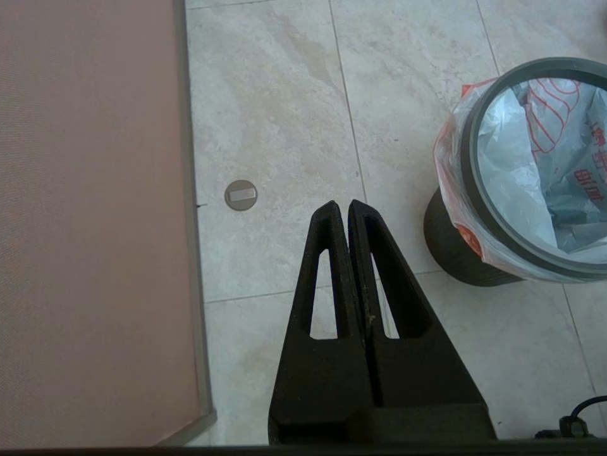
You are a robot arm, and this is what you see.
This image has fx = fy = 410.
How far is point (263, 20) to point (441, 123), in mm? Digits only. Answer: 415
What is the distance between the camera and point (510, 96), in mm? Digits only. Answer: 473
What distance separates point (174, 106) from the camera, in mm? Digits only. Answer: 697
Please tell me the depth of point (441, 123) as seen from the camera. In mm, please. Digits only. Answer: 782
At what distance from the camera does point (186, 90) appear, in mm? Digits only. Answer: 771
